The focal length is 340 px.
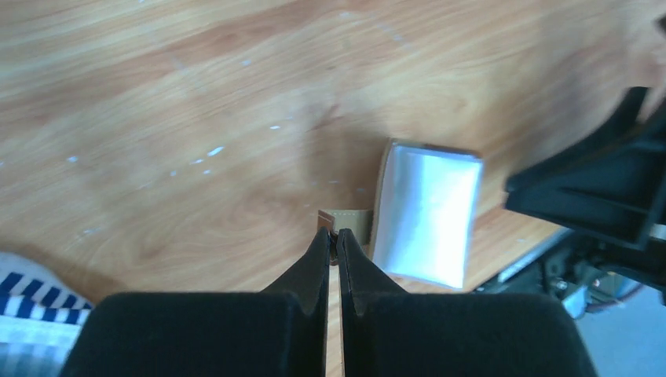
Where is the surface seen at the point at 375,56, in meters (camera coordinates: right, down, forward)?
(0.024, -0.091, 0.226)

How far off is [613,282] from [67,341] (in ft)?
1.741

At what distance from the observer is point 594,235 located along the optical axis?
219 mm

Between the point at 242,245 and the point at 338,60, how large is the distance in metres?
0.134

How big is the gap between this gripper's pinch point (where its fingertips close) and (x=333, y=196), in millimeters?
91

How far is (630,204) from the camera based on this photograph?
209mm

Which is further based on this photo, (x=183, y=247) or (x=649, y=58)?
(x=649, y=58)

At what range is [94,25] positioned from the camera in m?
0.165

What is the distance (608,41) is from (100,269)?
44.4 centimetres

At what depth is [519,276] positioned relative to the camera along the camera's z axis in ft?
1.133

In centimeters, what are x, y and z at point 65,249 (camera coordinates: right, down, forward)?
(-14.9, 3.1, 18.3)

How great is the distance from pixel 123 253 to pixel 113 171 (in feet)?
0.158

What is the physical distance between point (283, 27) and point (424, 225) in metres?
0.163

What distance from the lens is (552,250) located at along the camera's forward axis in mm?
350

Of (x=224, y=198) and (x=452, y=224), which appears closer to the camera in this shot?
(x=224, y=198)

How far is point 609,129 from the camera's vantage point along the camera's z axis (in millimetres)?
259

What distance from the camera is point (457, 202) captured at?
250 millimetres

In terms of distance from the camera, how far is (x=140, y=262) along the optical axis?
19.9 centimetres

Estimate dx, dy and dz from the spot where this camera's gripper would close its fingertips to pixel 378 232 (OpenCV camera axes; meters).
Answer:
(0.029, 0.011, 0.099)

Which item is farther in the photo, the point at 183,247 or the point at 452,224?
the point at 452,224

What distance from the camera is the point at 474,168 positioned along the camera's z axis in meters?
0.249

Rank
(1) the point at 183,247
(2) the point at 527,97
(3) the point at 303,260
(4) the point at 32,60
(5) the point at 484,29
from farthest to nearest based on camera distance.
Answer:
(2) the point at 527,97, (5) the point at 484,29, (1) the point at 183,247, (4) the point at 32,60, (3) the point at 303,260

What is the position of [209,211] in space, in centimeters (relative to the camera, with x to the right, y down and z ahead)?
(-8.0, 1.2, 20.8)

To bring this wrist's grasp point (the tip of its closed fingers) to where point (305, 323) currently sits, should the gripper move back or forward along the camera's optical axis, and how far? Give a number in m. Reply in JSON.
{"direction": "back", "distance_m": 0.106}

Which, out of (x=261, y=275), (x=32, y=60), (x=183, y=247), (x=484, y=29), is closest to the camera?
(x=32, y=60)

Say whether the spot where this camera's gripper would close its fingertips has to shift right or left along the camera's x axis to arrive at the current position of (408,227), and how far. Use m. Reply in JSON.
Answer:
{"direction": "right", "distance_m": 0.052}

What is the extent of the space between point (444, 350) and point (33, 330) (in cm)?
20.3
